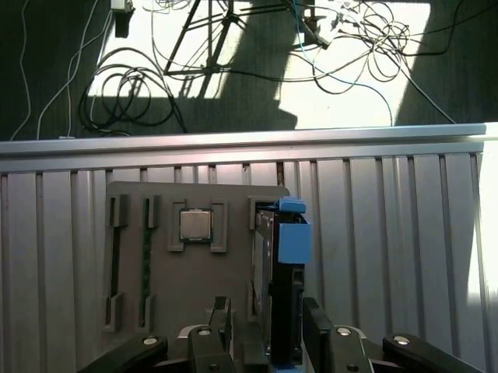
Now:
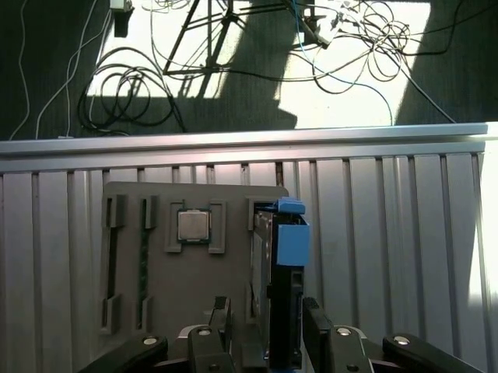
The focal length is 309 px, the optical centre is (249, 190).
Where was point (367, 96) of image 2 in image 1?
[367, 96]
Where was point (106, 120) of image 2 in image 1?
[107, 120]
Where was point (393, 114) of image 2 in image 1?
[393, 114]
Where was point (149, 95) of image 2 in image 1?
[149, 95]
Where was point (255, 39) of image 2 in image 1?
[255, 39]
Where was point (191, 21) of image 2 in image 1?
[192, 21]
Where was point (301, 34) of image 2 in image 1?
[301, 34]
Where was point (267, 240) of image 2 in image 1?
[268, 239]
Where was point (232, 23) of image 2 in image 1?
[232, 24]
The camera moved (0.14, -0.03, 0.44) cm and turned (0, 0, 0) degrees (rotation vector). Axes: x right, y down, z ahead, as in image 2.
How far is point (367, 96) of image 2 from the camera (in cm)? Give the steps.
Same point in image 1: (367, 96)
Lens distortion: small
With the camera's turn undone = (367, 96) rotated by (0, 0, 0) degrees = (367, 96)
Disparity in x = 367 - 367 = 0 px, too small to triangulate
Depth by eye: about 123.2 cm
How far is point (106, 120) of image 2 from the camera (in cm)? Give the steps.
Same point in image 1: (107, 120)
Lens distortion: small
With the camera's turn undone = (107, 120) rotated by (0, 0, 0) degrees = (107, 120)
Disparity in x = 107 - 106 = 1 px, too small to triangulate
Depth by eye: about 120.5 cm
